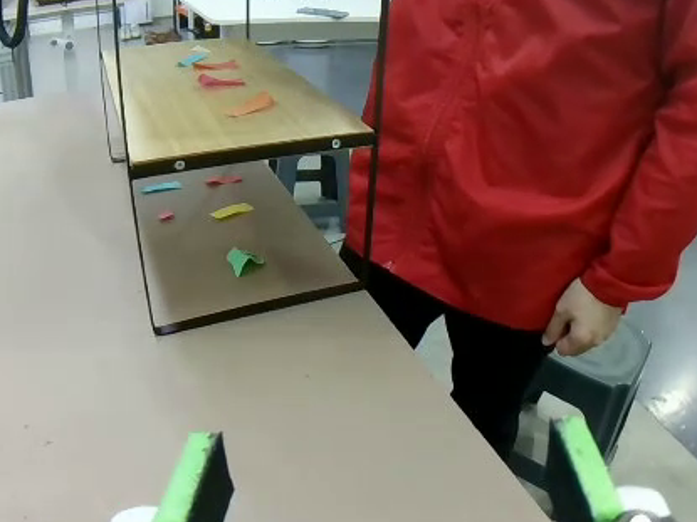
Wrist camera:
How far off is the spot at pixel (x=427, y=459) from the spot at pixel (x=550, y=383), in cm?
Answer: 83.9 cm
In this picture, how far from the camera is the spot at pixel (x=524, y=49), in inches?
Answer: 20.0 in
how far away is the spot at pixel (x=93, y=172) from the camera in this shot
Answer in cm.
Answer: 78.0 cm
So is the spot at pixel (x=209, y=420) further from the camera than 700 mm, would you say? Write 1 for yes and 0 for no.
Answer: 0
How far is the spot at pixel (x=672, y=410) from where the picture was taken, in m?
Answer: 1.468 m
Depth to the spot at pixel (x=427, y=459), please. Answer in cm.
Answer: 41.3 cm
